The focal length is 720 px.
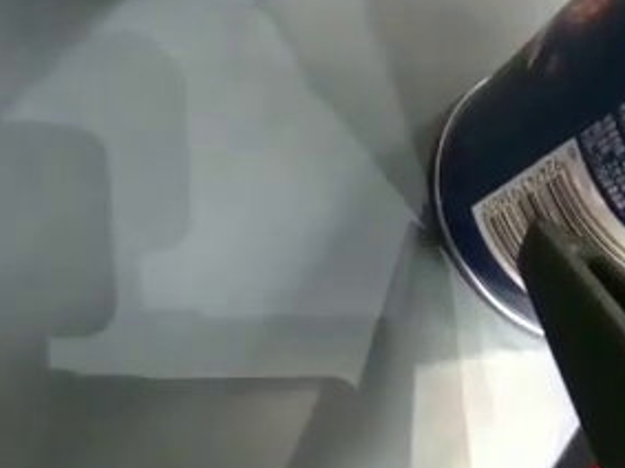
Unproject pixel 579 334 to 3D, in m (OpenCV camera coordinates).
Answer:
(0.039, 0.015, 0.114)

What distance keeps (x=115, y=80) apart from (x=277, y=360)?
6.8 centimetres

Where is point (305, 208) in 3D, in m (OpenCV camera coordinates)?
(-0.002, -0.005, 0.152)

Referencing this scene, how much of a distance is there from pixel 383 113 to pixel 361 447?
71mm

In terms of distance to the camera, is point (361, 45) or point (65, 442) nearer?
point (65, 442)

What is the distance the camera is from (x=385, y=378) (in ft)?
0.474

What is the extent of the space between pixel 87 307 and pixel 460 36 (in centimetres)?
10.3

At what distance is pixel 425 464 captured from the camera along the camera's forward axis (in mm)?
141

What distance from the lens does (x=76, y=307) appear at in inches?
5.29

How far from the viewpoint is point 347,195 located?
155mm

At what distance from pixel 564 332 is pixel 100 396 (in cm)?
8.0

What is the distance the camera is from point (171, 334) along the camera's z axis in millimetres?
137

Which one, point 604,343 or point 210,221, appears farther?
point 210,221

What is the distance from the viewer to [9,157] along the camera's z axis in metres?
0.141

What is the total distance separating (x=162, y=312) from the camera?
5.43 inches

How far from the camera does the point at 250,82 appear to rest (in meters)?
0.158

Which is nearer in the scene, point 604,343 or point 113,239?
point 604,343

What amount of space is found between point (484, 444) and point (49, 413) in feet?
0.276

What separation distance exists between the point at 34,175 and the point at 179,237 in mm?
32

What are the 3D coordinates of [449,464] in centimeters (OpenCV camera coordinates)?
(2.6, 4.5, 14.3)

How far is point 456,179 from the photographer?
15.1cm
